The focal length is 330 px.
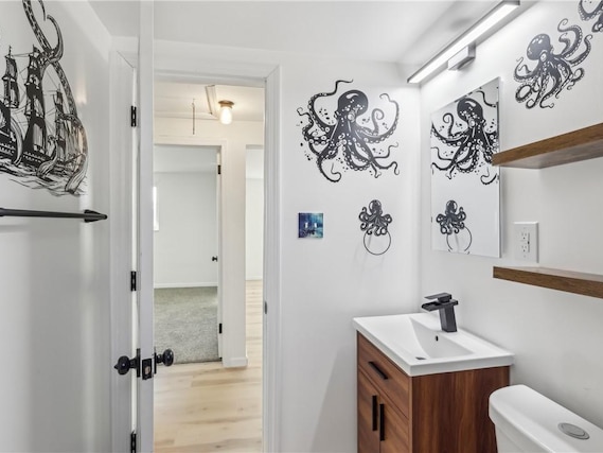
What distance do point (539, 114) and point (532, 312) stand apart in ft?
2.38

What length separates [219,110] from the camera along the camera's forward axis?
276 cm

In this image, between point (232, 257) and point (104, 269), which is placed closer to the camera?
point (104, 269)

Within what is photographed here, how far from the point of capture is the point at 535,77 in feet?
4.00

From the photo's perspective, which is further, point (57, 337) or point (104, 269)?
point (104, 269)

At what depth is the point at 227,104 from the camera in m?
2.63

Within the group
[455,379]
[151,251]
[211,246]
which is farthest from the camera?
[211,246]

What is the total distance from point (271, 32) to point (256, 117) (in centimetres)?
149

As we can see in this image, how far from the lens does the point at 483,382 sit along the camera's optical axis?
1289 mm

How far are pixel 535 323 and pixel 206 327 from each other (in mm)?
3806

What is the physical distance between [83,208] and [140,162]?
0.50 metres

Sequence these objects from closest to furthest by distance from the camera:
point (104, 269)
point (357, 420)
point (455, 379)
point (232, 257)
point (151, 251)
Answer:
point (151, 251), point (455, 379), point (104, 269), point (357, 420), point (232, 257)

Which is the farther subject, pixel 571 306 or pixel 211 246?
pixel 211 246

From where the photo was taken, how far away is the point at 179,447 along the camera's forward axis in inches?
80.5

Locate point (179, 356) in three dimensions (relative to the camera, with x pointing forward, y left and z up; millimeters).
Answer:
(3351, 1255, -1340)

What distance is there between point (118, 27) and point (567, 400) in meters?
2.30

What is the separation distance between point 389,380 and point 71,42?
1.82 metres

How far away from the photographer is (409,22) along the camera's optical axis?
1.50 meters

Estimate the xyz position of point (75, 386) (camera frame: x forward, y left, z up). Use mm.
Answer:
(1228, 857, -607)

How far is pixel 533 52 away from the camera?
1226 millimetres

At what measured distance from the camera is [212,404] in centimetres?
251

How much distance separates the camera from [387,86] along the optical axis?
190 cm

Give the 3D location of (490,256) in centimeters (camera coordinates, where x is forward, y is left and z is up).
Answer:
(142, -80, -13)
